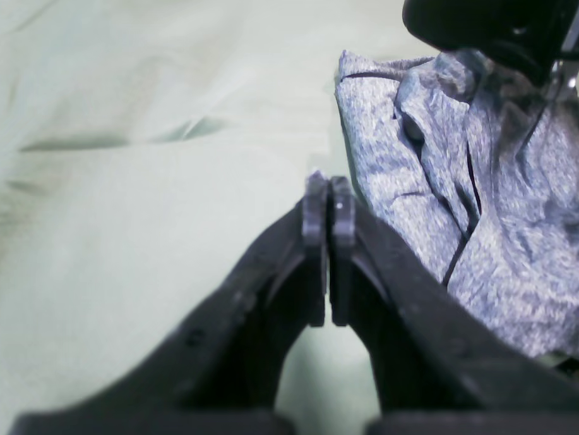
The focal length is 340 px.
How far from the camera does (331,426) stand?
0.19 metres

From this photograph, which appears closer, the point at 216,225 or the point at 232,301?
the point at 232,301

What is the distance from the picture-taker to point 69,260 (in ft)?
0.71

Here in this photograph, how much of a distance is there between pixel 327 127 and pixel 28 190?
20.0cm

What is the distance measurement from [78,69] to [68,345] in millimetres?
190

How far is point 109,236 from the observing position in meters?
0.22

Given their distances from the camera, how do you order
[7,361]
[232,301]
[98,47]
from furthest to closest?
[98,47], [7,361], [232,301]

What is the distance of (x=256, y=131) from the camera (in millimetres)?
259

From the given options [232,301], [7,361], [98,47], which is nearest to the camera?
[232,301]

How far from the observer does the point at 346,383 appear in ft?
0.65

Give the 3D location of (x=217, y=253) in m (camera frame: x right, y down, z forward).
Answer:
(-0.044, 0.023, 0.222)

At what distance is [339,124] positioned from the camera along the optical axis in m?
0.27

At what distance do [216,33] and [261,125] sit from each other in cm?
9.5

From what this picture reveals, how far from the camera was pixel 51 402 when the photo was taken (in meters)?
0.19

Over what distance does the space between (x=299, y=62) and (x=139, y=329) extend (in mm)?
231

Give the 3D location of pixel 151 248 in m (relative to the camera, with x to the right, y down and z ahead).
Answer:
(-0.083, 0.019, 0.221)

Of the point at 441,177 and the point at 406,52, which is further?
the point at 406,52

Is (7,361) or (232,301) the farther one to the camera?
(7,361)

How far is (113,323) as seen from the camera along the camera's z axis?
0.20 metres

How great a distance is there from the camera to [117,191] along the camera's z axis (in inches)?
9.22

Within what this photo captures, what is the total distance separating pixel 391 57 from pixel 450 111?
0.10m

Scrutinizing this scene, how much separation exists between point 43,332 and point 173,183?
10.9 cm

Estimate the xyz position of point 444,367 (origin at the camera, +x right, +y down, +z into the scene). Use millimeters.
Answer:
(25, 24, 51)
